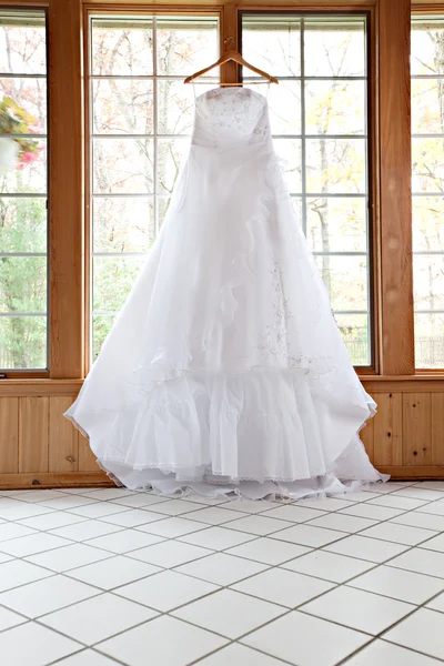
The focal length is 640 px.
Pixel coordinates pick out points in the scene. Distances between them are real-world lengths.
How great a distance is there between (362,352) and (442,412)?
0.47 m

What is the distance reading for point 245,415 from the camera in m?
2.66

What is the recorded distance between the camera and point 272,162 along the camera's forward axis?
2.88 metres

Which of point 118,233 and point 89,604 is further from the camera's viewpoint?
point 118,233

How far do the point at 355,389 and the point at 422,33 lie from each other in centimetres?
183

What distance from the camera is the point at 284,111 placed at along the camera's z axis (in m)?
3.18

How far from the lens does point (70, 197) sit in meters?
3.00

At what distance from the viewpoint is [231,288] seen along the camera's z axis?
106 inches

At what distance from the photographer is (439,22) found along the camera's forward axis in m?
3.18

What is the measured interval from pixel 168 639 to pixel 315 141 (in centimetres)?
249

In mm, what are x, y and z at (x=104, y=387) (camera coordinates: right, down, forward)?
(-503, 236, 2752)

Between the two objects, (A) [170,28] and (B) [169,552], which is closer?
(B) [169,552]

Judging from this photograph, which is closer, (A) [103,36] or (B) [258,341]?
(B) [258,341]

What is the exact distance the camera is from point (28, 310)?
3057 mm

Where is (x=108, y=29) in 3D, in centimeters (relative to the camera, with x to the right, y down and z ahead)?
(-56, -149, 314)

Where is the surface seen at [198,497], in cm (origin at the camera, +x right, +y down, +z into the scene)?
(-10, 68, 266)

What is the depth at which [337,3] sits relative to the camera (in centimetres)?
312

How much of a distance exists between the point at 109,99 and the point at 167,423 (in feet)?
5.34

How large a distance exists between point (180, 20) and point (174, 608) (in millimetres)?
2738

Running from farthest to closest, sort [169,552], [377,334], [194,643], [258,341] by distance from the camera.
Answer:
[377,334]
[258,341]
[169,552]
[194,643]

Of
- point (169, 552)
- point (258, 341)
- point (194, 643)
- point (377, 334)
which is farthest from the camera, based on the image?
point (377, 334)

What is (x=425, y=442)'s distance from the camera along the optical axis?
10.0ft

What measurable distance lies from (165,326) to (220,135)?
3.09ft
